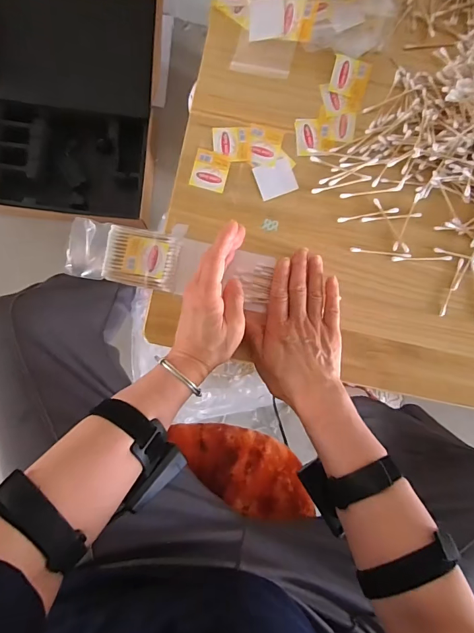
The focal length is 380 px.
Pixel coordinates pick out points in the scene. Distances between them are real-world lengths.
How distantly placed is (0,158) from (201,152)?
2.980ft

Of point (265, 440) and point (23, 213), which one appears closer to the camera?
point (265, 440)

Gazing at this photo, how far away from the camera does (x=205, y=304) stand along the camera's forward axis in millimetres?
357

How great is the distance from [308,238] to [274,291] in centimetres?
8.0

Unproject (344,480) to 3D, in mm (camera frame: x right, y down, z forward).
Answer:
(99, 149, 343)

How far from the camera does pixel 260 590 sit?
37.9cm

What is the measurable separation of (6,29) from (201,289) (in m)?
1.074

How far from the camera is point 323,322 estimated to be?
0.418 m

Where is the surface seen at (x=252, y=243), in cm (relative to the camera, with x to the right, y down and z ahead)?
(1.8, -8.6, 44.5)

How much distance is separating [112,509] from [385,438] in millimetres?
514

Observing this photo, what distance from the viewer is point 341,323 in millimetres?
437

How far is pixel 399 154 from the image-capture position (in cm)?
44.2

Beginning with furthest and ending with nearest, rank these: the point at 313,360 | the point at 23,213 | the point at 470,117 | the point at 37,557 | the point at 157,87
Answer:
1. the point at 23,213
2. the point at 157,87
3. the point at 470,117
4. the point at 313,360
5. the point at 37,557

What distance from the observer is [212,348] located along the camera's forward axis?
370mm

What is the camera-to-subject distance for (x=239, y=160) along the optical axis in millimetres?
442

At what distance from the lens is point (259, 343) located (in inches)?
16.31

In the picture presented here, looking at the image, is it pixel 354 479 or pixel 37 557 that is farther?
pixel 354 479

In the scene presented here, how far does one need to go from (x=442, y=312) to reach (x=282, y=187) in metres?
0.243

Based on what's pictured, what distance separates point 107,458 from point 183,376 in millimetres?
99

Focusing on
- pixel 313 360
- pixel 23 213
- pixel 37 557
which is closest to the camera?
pixel 37 557

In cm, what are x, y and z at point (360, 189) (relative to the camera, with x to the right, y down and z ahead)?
(14.7, -15.1, 44.8)

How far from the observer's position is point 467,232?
0.453 metres

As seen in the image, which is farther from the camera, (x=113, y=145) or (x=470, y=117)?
(x=113, y=145)
